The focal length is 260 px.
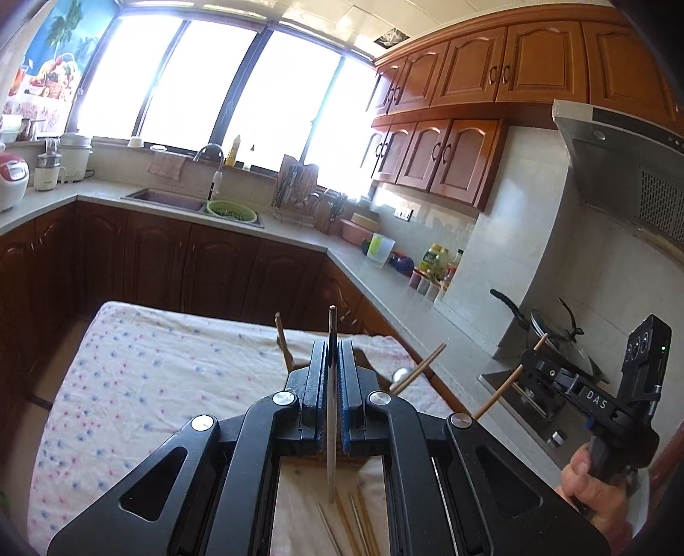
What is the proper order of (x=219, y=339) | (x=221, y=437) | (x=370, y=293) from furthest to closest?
(x=370, y=293), (x=219, y=339), (x=221, y=437)

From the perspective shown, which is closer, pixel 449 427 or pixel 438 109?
pixel 449 427

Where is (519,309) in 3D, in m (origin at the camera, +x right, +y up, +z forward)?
(0.644, -0.096, 0.721)

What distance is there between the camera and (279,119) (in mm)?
1677

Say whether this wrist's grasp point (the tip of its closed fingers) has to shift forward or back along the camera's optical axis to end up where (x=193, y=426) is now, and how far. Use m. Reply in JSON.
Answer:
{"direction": "back", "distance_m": 0.072}

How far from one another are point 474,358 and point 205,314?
1307 mm

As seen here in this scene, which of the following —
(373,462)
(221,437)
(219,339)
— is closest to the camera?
(221,437)

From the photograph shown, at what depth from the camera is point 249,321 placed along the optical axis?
145.2 cm

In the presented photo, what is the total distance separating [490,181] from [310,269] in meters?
1.00

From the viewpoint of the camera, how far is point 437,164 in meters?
1.11

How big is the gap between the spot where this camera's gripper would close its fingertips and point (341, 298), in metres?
1.06

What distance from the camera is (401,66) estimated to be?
4.248 feet

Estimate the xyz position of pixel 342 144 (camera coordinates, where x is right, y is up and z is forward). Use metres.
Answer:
(0.104, 1.089, 1.912)

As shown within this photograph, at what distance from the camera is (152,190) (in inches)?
52.89

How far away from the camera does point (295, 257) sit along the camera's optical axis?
1.38 meters

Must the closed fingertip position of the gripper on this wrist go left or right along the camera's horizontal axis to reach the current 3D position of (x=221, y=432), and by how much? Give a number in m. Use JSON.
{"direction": "left", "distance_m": 0.031}

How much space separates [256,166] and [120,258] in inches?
44.84

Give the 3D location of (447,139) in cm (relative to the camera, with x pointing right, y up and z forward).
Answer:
(57.7, 68.8, 106.3)

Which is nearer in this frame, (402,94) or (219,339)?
(219,339)

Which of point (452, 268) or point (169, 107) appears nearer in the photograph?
point (452, 268)

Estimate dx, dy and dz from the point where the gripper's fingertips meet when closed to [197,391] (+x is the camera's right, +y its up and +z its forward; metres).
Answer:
(-0.215, -0.146, 0.238)

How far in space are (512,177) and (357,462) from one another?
105.7 cm

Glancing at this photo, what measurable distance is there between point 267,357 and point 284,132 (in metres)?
1.76

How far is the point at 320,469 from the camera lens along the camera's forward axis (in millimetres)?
314

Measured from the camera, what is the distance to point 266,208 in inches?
67.65

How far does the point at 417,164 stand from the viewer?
1267mm

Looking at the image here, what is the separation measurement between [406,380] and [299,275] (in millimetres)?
1151
